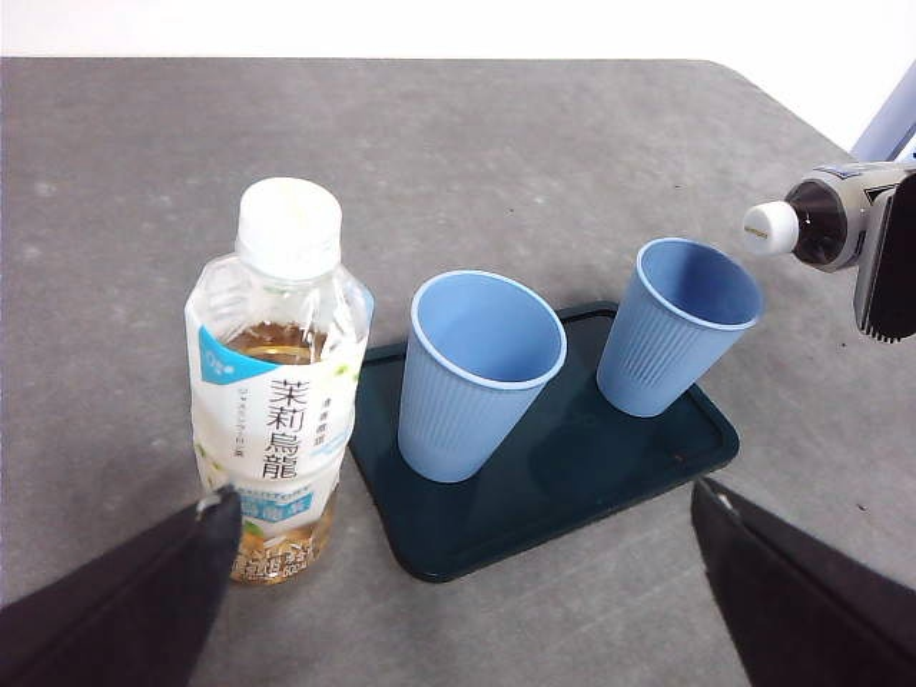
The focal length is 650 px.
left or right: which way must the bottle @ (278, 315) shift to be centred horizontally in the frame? right
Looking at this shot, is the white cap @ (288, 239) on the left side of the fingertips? yes
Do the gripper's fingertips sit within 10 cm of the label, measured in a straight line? no
